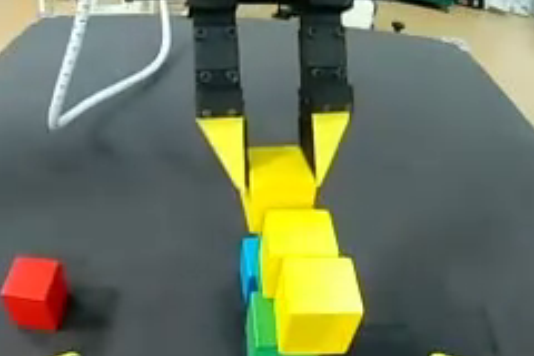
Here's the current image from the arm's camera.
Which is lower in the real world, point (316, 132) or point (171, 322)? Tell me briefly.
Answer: Point (171, 322) is lower.
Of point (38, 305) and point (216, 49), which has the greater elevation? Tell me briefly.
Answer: It's point (216, 49).
